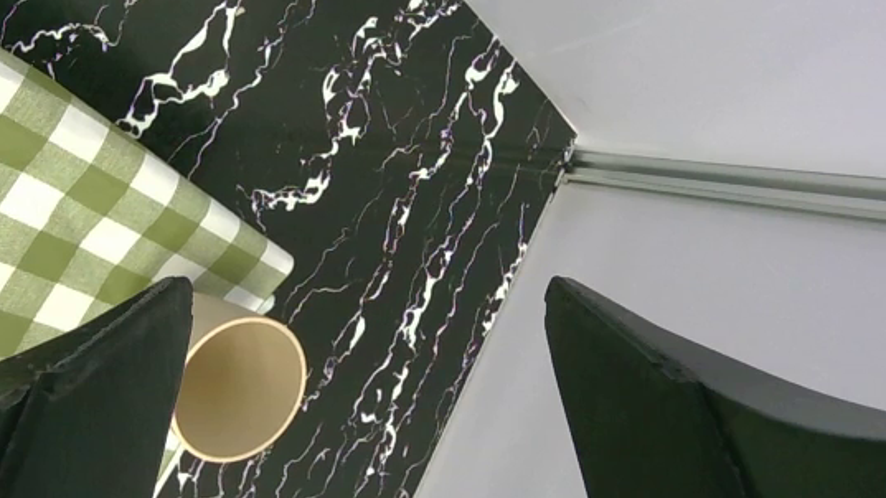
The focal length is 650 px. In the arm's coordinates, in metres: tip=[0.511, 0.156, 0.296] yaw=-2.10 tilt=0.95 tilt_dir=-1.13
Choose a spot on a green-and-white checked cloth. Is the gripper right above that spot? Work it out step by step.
Green-and-white checked cloth: at (5, 215)
Where the gripper would land: (71, 193)
Offset right in the image ≈ -0.033 m
Offset up in the image ≈ -0.010 m
Image right, in the arm's axes = (cos(yaw), sin(yaw)) = (cos(-2.10), sin(-2.10)) = (-0.505, -0.863)
Image up, in the arm's axes = (-sin(yaw), cos(yaw)) = (0.863, -0.505)
Move = offset right × image right + offset up × image up = -0.033 × (-0.505, -0.863) + (-0.010) × (0.863, -0.505) = (0.008, 0.034) m
New position = tip + move = (0.511, 0.156) + (0.008, 0.034) = (0.519, 0.190) m
Length of the move = √(0.008² + 0.034²) = 0.035 m
Lined up (within 0.02 m)? 0.035 ≥ 0.02, so no
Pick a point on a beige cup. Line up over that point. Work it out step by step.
Beige cup: at (240, 396)
Where the gripper would land: (71, 193)
Offset right in the image ≈ 0.071 m
Offset up in the image ≈ -0.119 m
Image right, in the arm's axes = (cos(yaw), sin(yaw)) = (cos(-2.10), sin(-2.10)) = (-0.505, -0.863)
Image up, in the arm's axes = (-sin(yaw), cos(yaw)) = (0.863, -0.505)
Move = offset right × image right + offset up × image up = 0.071 × (-0.505, -0.863) + (-0.119) × (0.863, -0.505) = (-0.139, -0.001) m
New position = tip + move = (0.511, 0.156) + (-0.139, -0.001) = (0.372, 0.155) m
Length of the move = √((-0.139)² + (-0.001)²) = 0.139 m
Already lined up (within 0.02 m)? 0.139 ≥ 0.02, so no
